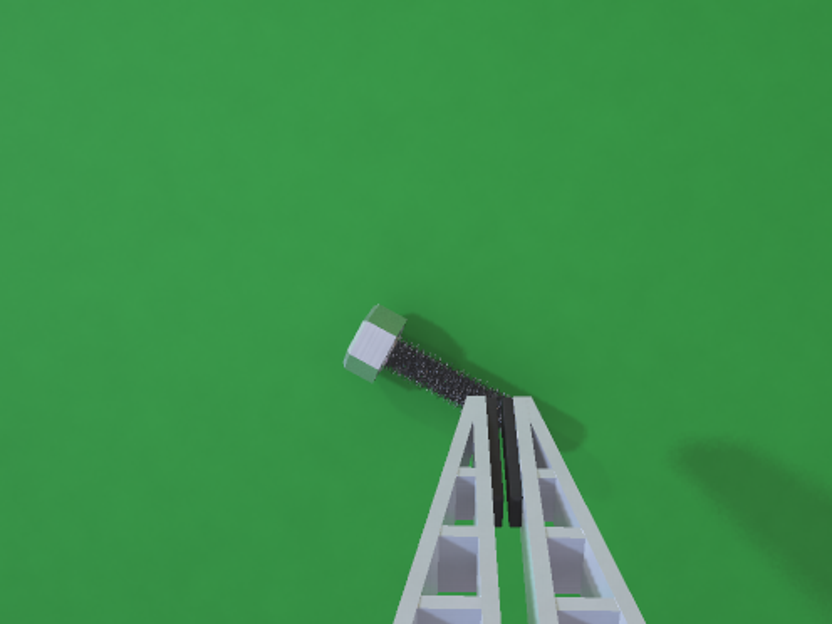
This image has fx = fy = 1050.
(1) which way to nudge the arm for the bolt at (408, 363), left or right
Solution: left
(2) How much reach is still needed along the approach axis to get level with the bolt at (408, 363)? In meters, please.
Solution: 0.029 meters
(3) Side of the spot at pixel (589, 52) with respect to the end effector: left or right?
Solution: right
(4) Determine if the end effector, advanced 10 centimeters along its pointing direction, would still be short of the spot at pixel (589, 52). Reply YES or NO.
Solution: NO
